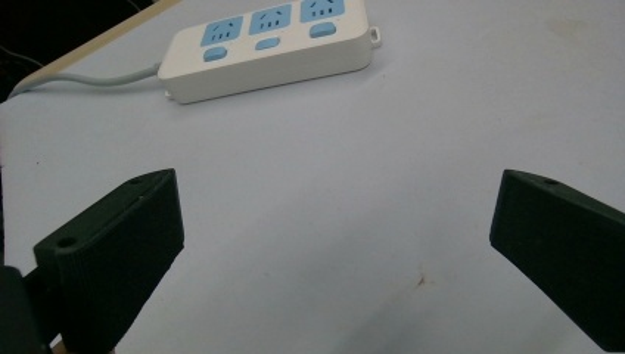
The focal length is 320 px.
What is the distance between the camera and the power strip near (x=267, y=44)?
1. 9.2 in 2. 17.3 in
1
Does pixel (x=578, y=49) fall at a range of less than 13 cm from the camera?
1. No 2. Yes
1
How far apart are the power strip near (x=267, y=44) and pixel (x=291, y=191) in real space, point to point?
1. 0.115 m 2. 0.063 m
1
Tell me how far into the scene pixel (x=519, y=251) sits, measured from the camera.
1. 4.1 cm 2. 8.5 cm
2
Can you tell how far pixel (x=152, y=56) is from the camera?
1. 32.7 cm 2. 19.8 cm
1
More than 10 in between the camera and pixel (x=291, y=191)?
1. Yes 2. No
2
